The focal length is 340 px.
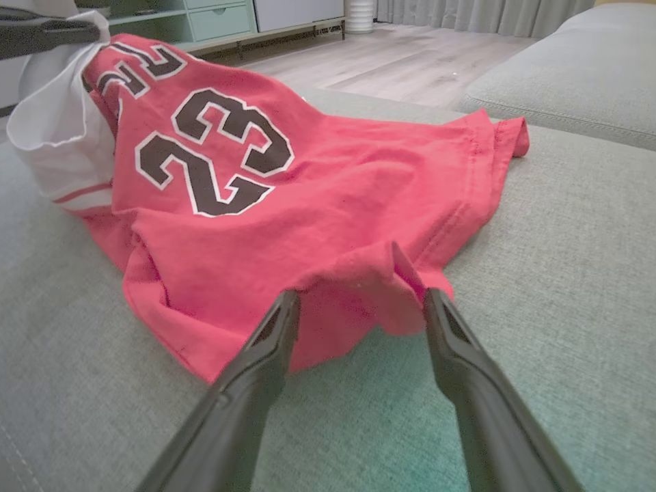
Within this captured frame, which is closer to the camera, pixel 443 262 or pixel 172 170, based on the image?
pixel 443 262

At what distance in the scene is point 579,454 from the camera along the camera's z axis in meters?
0.102

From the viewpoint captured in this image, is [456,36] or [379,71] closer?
[379,71]

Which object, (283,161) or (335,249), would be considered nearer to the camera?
(335,249)

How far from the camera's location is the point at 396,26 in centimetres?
346.4

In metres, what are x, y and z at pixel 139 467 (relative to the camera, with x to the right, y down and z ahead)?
(-0.074, 0.087, 0.129)

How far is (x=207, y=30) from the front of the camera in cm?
203.3

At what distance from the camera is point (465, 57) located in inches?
91.65

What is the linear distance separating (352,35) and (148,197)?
3502mm

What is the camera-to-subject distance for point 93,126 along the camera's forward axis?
200mm

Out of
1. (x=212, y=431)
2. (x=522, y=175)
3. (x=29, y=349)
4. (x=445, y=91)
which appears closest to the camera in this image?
(x=212, y=431)

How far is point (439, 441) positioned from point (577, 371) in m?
0.063

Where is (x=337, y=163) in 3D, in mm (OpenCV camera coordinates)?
(6, -54, 226)

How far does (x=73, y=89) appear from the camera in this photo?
0.204 m

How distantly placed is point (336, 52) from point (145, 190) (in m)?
2.735

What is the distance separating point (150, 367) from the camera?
0.517 feet

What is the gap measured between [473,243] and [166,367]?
166mm

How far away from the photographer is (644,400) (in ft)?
0.359

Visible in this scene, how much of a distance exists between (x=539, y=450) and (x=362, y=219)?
0.453 feet

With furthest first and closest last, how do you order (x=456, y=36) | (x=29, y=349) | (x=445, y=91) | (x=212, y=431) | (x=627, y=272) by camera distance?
(x=456, y=36) → (x=445, y=91) → (x=29, y=349) → (x=627, y=272) → (x=212, y=431)

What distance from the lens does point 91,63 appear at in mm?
212

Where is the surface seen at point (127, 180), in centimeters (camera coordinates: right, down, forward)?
(-11.0, -3.5, 19.5)

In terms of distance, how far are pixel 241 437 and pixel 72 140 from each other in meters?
0.202
